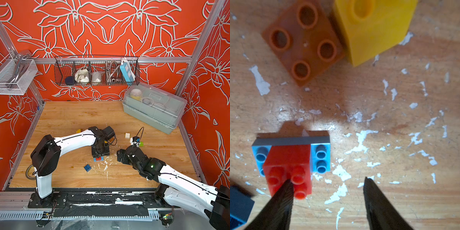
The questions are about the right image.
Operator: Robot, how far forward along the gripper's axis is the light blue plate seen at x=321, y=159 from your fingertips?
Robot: 15 mm
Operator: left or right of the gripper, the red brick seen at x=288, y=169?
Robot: Left
